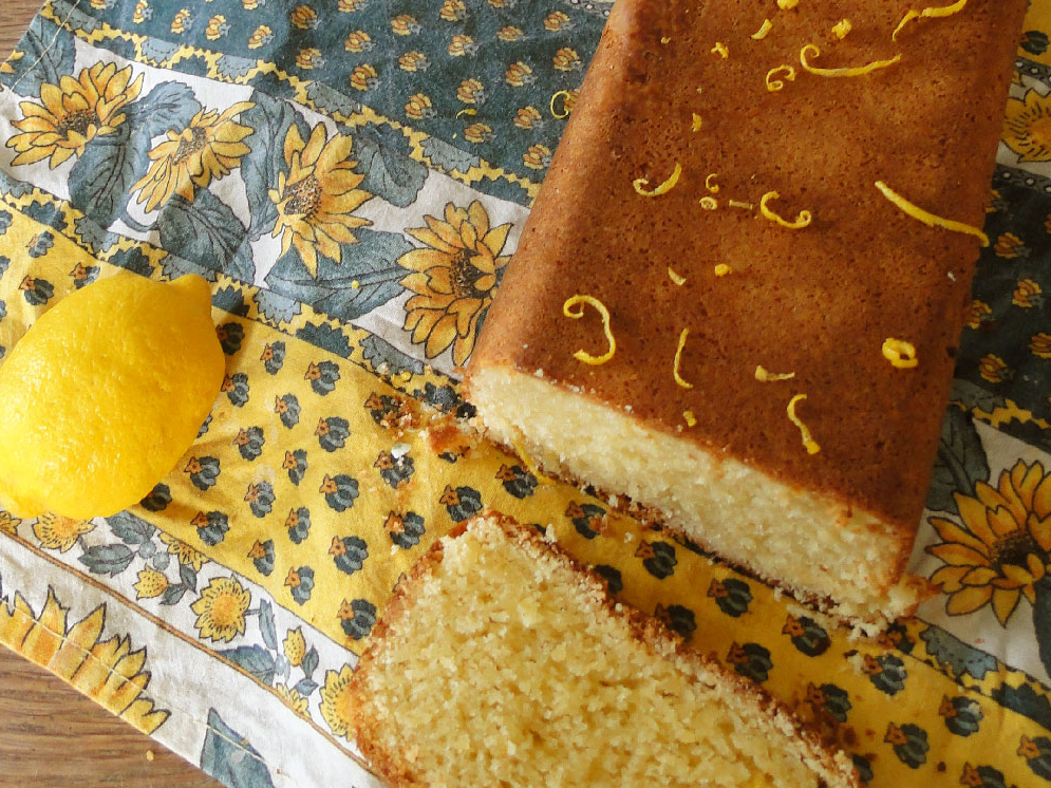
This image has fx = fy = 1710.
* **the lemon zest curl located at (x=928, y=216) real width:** 0.3cm
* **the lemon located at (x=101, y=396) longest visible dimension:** 7.5cm
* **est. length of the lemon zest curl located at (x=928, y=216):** 3.1cm
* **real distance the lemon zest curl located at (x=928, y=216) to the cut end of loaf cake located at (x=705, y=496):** 8.7cm
